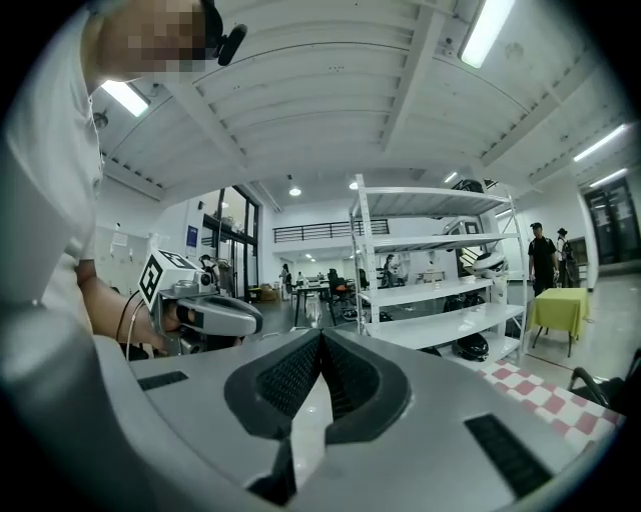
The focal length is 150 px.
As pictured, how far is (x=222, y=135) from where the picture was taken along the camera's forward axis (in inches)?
49.89

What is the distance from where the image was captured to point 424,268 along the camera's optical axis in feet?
14.149

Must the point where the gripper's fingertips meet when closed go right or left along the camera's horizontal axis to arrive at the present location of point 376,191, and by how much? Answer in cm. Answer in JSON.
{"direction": "right", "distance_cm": 43.2}

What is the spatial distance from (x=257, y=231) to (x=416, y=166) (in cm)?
622.8

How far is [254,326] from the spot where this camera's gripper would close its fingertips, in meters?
0.087

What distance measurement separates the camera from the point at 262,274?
600.4cm

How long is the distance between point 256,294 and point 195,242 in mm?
3289

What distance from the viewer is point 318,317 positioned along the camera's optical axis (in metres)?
3.201

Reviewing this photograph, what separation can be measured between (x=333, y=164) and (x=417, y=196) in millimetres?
1173

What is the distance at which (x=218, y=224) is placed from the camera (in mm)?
3979

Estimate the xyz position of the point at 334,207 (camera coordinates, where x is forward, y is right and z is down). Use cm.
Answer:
(669.4, 55.3, -218.1)

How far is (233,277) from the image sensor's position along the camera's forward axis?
4590mm

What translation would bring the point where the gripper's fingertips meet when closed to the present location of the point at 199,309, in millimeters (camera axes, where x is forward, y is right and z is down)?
(38, -136, 11)

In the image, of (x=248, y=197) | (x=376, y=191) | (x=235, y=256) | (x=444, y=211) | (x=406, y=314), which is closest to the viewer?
(x=376, y=191)

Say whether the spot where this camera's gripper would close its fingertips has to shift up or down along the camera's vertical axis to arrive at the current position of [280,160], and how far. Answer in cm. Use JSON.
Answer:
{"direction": "up", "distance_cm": 133.4}

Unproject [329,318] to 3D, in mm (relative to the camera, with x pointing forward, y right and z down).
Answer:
(3099, 153, 1353)

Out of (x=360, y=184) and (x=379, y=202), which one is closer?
(x=360, y=184)

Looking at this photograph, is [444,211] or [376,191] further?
[444,211]

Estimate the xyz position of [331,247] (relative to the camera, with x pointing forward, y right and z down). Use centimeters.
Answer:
(640.7, 39.0, -33.5)

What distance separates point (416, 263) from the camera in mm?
4690

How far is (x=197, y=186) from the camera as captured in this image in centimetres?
192.3

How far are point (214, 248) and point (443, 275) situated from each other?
21.864ft

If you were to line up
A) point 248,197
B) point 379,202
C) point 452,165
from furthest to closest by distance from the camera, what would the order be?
point 248,197, point 452,165, point 379,202

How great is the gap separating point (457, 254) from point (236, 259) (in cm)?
681.2

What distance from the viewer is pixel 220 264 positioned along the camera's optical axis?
3803mm

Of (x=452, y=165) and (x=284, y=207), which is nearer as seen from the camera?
(x=452, y=165)

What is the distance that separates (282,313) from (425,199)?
3.758 metres
